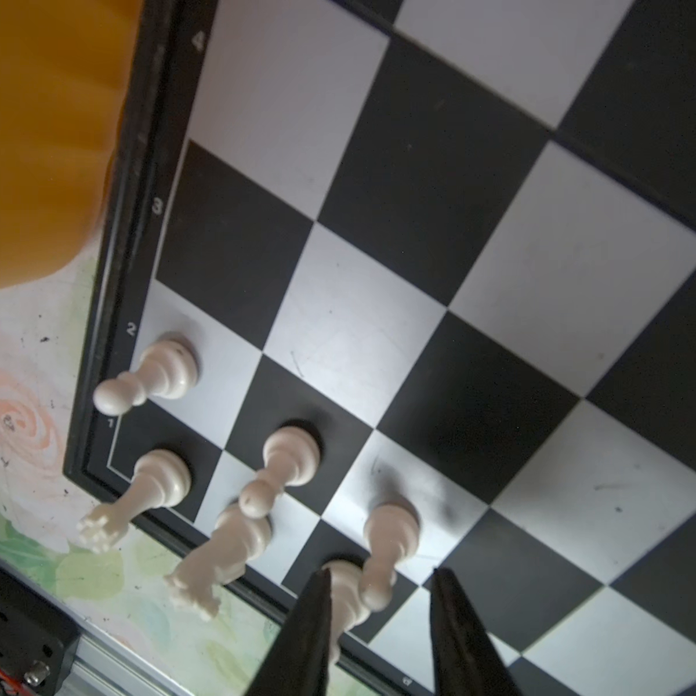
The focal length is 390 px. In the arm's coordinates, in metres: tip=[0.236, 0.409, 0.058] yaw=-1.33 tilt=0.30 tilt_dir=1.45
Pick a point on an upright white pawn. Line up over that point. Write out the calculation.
Upright white pawn: pixel (391, 537)
Spot straight below the gripper: (374, 591)
Offset right in the picture ≈ 0.001 m
Offset up in the picture ≈ 0.004 m
Picture right, in the arm's axes = (cos(yaw), sin(yaw)) = (cos(-1.33), sin(-1.33)) = (0.238, -0.971)
Picture up, in the arm's axes = (-sin(yaw), cos(yaw)) = (0.971, 0.238)
Move = offset right × picture right + offset up × picture up = 0.001 × (0.238, -0.971) + 0.004 × (0.971, 0.238) = (0.004, 0.000) m
Target = tip + move = (0.236, 0.409) + (0.004, 0.000) = (0.240, 0.409) m
Length of the move = √(0.004² + 0.000²) = 0.004 m
Lined up to begin with (within 0.02 m)? 0.004 < 0.02, so yes
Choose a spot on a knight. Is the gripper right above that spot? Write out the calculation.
Knight: pixel (226, 554)
Spot straight below the gripper: (374, 591)
Offset right in the picture ≈ -0.046 m
Offset up in the picture ≈ -0.005 m (measured in the arm's xy plane; from this camera angle, the point appears above the landing spot)
Picture right, in the arm's axes = (cos(yaw), sin(yaw)) = (cos(-1.33), sin(-1.33)) = (0.238, -0.971)
Picture up, in the arm's axes = (-sin(yaw), cos(yaw)) = (0.971, 0.238)
Move = offset right × picture right + offset up × picture up = -0.046 × (0.238, -0.971) + (-0.005) × (0.971, 0.238) = (-0.016, 0.043) m
Target = tip + move = (0.236, 0.409) + (-0.016, 0.043) = (0.220, 0.452) m
Length of the move = √((-0.016)² + 0.043²) = 0.046 m
Lined up (within 0.02 m)? 0.046 ≥ 0.02, so no
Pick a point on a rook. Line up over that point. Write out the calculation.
Rook: pixel (148, 488)
Spot straight below the gripper: (374, 591)
Offset right in the picture ≈ -0.074 m
Offset up in the picture ≈ 0.008 m
Picture right, in the arm's axes = (cos(yaw), sin(yaw)) = (cos(-1.33), sin(-1.33)) = (0.238, -0.971)
Picture up, in the arm's axes = (-sin(yaw), cos(yaw)) = (0.971, 0.238)
Move = offset right × picture right + offset up × picture up = -0.074 × (0.238, -0.971) + 0.008 × (0.971, 0.238) = (-0.010, 0.074) m
Target = tip + move = (0.236, 0.409) + (-0.010, 0.074) = (0.226, 0.483) m
Length of the move = √((-0.010)² + 0.074²) = 0.075 m
Lined up to begin with (within 0.02 m)? 0.075 ≥ 0.02, so no
